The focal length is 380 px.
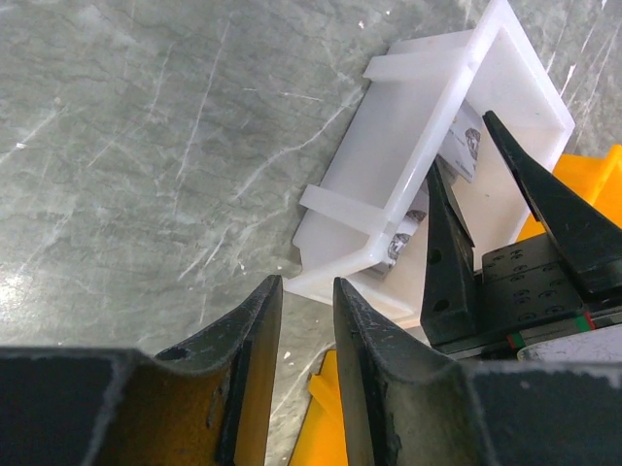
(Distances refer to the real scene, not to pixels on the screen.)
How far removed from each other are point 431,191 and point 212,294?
5.62 inches

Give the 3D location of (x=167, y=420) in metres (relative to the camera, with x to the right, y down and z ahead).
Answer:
(-0.016, 0.021, 0.044)

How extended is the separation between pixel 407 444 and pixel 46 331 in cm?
20.5

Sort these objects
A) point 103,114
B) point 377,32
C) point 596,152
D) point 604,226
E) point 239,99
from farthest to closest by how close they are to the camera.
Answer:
point 596,152, point 377,32, point 239,99, point 103,114, point 604,226

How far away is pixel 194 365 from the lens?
0.208 ft

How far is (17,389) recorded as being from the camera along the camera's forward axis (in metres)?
0.032

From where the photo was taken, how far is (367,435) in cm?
6.3

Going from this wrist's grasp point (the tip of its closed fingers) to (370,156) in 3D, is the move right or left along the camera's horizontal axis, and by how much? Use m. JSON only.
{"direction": "right", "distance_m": 0.033}

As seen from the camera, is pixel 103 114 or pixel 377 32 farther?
pixel 377 32

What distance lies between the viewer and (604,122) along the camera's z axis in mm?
436

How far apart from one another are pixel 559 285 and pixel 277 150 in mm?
159

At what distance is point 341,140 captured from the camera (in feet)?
0.819

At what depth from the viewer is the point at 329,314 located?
0.292 meters

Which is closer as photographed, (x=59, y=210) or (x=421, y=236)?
(x=59, y=210)

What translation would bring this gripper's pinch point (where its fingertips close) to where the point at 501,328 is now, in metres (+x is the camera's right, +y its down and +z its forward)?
(0.077, 0.020, 0.006)

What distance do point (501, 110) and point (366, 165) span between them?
0.379 ft

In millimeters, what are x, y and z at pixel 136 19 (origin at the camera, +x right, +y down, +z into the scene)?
(-79, -98, 171)

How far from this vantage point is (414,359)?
0.070 m

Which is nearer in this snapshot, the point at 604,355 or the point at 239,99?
the point at 604,355

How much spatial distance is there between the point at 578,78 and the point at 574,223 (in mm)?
313

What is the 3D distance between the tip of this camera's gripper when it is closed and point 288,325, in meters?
0.133

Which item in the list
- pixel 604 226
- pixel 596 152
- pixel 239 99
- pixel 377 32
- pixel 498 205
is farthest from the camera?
pixel 596 152

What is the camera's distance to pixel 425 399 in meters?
0.040

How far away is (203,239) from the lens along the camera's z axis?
220 millimetres

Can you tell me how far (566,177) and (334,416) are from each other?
0.269 meters

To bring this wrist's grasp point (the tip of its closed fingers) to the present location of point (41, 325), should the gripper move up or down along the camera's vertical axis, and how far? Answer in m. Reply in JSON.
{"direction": "down", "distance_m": 0.026}

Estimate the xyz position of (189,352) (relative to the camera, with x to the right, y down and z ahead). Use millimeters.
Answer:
(-23, 23, 73)
